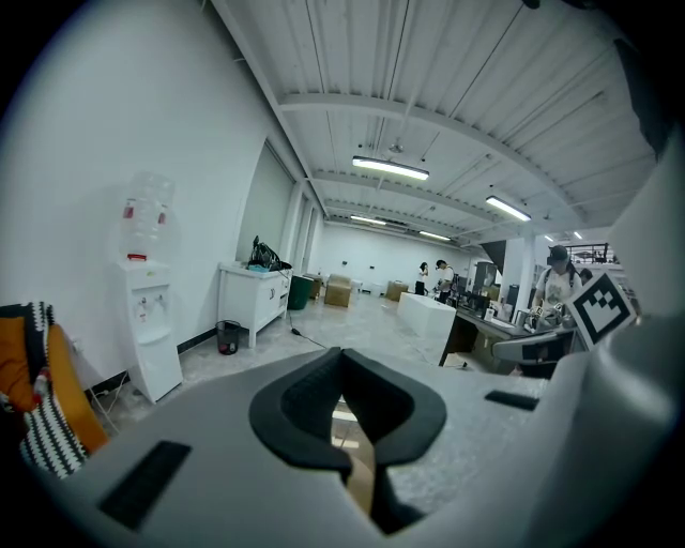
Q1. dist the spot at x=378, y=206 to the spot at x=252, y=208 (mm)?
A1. 3506 millimeters

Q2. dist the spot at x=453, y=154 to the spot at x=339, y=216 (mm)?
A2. 3216 millimeters

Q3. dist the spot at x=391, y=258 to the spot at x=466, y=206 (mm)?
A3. 2365 millimeters

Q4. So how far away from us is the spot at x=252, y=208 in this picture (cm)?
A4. 198.2 centimeters

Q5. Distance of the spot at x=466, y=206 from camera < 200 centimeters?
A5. no

